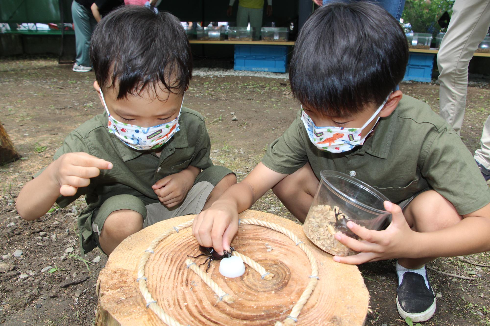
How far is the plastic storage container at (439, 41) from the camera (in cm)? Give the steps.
Opposite edges: (441, 32), (435, 47)
Real span ~ 33.4 cm
Span in pixels = sqrt((441 - 435)**2 + (47 - 32)**2) = 16 px
Focal length ~ 370 px
Distance = focal length * real span / span in pixels = 370 * 33.4 / 16 = 772.4 cm
